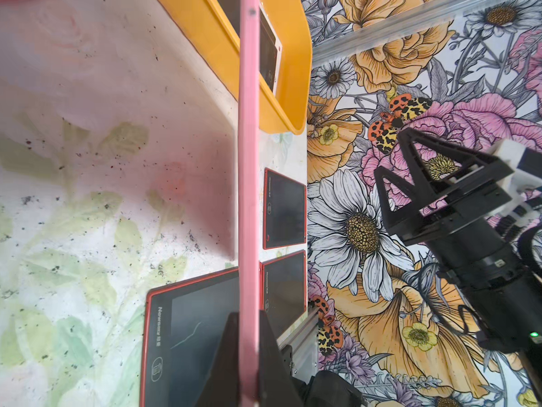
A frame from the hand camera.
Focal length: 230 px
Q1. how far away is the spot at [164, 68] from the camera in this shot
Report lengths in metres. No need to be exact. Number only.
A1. 0.24

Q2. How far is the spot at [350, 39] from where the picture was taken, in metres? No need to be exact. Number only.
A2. 0.68

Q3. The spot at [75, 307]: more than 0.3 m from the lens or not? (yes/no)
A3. No

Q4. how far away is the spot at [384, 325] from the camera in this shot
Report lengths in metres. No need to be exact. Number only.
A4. 0.64

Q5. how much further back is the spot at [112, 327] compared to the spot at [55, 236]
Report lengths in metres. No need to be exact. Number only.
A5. 0.04

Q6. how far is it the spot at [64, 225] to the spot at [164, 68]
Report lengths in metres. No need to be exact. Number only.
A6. 0.18

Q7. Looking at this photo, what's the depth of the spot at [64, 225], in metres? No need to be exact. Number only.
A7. 0.16

